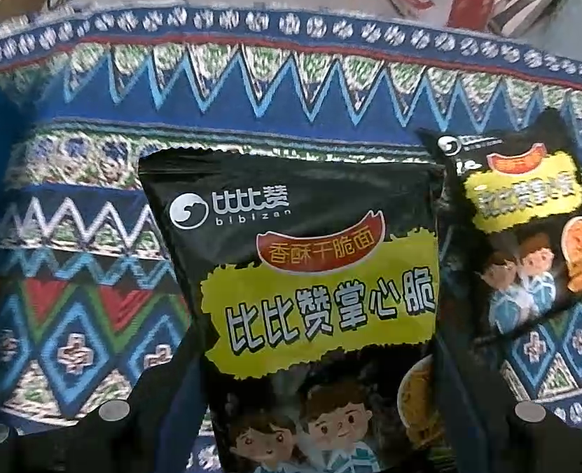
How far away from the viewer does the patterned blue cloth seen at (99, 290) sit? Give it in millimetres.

167

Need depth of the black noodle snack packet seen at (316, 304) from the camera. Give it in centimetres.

10

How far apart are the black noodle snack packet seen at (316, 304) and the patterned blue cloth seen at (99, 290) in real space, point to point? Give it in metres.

0.11

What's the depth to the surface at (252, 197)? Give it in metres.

0.11

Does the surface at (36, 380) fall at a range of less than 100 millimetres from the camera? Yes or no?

No

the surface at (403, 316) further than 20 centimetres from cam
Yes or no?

No

